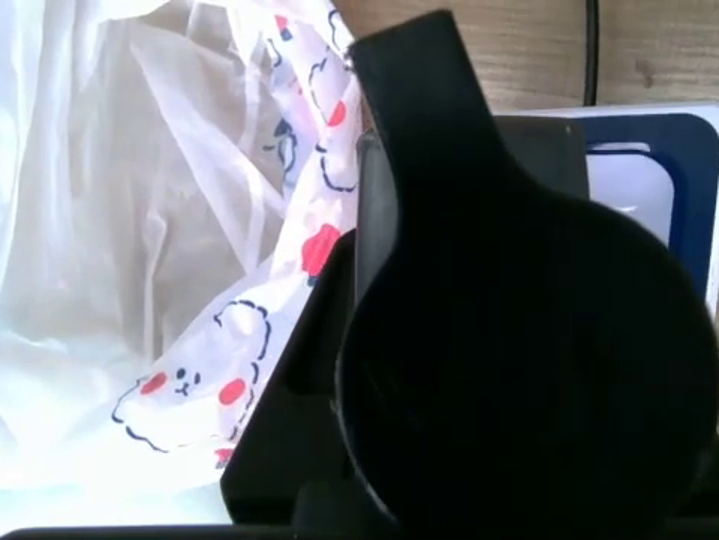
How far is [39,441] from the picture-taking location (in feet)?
0.952

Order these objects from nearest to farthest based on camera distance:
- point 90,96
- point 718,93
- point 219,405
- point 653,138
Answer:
point 653,138 → point 718,93 → point 219,405 → point 90,96

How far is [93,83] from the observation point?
1.040ft

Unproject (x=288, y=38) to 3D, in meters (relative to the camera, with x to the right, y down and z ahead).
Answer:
(-0.033, -0.109, 0.233)

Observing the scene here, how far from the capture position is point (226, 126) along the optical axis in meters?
0.296

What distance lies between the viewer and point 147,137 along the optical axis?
0.338 m

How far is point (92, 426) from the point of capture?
25.6cm

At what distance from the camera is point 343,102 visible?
0.197 m

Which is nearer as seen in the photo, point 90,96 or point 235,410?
point 235,410

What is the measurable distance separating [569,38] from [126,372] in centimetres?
32.7

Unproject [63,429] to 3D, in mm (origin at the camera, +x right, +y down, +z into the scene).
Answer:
(-154, 83, 268)

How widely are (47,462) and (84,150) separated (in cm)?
18.4

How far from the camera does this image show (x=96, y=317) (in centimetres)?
35.1

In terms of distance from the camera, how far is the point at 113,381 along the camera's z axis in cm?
33.2

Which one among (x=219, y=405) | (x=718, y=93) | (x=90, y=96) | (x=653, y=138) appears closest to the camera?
(x=653, y=138)

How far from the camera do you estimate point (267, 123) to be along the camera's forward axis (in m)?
0.287

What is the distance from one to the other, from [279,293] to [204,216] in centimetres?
11.9

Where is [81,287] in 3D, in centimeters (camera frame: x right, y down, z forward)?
(-18.5, 1.2, 34.4)

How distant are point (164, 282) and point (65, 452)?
112 mm

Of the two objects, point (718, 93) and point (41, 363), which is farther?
point (41, 363)

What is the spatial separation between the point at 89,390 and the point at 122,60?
211mm

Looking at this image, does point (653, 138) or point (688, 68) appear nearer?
point (653, 138)

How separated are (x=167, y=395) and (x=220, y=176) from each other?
0.131 meters
